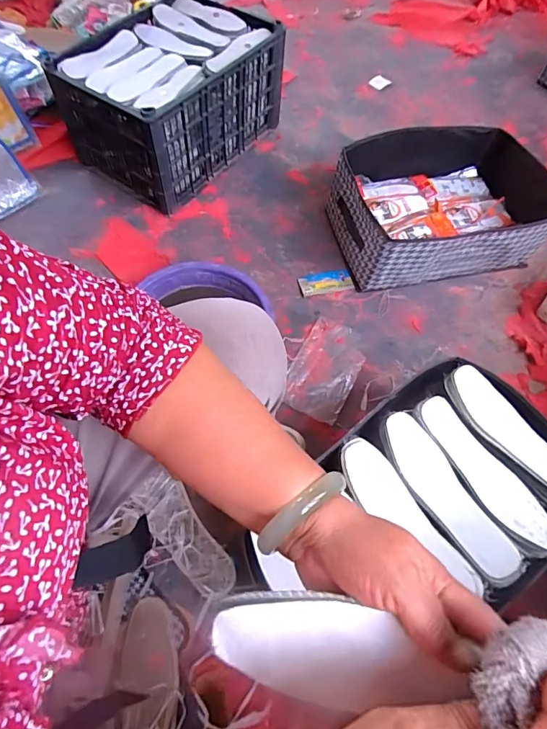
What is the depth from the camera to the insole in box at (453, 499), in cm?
59.0
